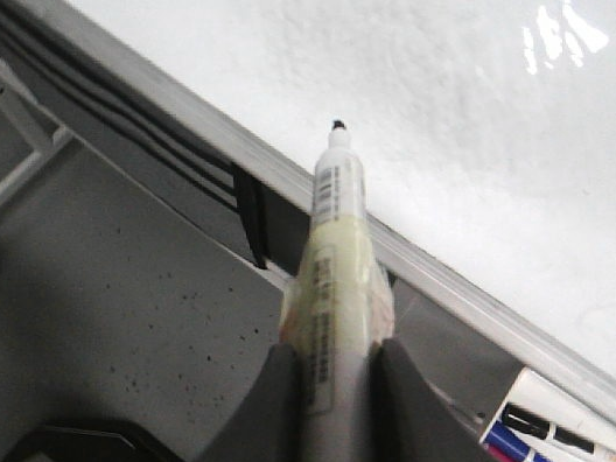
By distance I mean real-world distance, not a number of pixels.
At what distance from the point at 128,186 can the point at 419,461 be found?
50.31 inches

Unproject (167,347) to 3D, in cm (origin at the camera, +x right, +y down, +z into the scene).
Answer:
(-28.0, 23.2, 115.8)

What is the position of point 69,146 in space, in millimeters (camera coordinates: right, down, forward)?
(-512, -182, 1257)

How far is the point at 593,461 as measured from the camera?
394 millimetres

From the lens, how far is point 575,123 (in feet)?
0.763

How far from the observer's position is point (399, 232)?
0.957ft

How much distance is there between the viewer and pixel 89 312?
1.194 m

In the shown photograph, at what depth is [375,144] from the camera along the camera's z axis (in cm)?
28.1

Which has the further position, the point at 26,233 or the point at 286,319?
the point at 26,233

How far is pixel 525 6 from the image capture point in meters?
0.227

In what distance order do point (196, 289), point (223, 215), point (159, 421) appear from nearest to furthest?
point (223, 215)
point (159, 421)
point (196, 289)

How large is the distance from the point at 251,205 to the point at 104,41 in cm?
21.8

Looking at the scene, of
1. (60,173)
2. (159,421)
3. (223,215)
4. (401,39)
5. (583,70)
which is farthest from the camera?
(60,173)

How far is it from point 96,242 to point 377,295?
1.208m

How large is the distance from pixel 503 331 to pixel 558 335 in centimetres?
2.5

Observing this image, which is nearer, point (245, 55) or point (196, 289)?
point (245, 55)

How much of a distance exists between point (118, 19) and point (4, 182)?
99.8 cm

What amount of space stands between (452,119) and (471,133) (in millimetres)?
11

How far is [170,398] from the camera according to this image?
111.9cm

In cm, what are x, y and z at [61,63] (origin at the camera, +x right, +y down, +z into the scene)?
(-22.4, -15.2, 53.3)

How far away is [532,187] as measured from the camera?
0.823 feet

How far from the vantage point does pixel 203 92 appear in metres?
0.319

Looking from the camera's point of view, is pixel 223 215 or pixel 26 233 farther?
pixel 26 233
